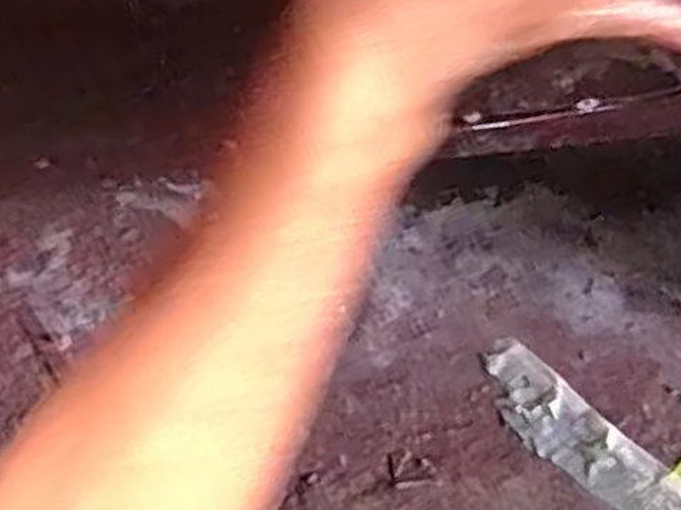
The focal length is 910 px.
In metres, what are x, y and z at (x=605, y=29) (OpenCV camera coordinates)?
(0.104, -0.090, 0.350)

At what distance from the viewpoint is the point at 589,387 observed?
0.721m

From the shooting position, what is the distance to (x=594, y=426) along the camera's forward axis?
698 millimetres

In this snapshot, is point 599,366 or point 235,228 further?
point 599,366

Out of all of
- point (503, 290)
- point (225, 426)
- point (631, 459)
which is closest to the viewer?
point (225, 426)

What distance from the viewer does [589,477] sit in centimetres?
67.4

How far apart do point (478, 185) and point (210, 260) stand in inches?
23.00

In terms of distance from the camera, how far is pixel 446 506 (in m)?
0.682

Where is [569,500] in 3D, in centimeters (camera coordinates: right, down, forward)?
(17.2, 18.5, 66.6)

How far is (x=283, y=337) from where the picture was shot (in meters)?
0.284

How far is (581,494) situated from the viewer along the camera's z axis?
2.187 feet

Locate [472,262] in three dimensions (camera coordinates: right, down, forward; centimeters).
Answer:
(11.8, 0.7, 80.6)

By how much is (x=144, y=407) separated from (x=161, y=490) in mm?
24

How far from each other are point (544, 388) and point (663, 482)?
0.120m

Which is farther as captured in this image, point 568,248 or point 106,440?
point 568,248

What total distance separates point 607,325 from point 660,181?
0.149 metres

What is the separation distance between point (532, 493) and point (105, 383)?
18.58 inches

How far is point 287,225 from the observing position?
0.287 metres

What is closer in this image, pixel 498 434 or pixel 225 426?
pixel 225 426

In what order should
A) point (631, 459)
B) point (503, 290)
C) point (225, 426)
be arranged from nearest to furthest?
point (225, 426) < point (631, 459) < point (503, 290)

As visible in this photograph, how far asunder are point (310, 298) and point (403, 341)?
0.496 meters

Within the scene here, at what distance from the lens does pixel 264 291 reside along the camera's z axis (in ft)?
0.930

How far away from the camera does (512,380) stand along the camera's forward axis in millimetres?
737
